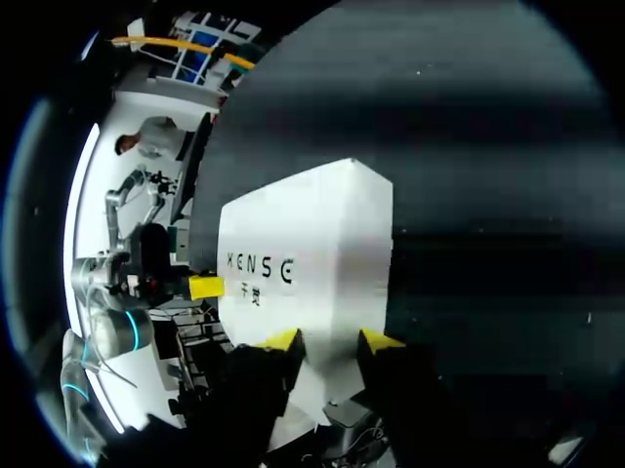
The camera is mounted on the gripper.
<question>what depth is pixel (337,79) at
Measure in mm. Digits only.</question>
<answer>169</answer>
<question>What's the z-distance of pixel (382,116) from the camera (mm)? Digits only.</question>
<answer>133</answer>
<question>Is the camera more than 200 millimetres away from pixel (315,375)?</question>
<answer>Nope</answer>
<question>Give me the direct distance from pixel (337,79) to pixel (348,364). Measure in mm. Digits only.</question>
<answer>262</answer>
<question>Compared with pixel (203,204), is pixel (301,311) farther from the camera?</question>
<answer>Nope</answer>
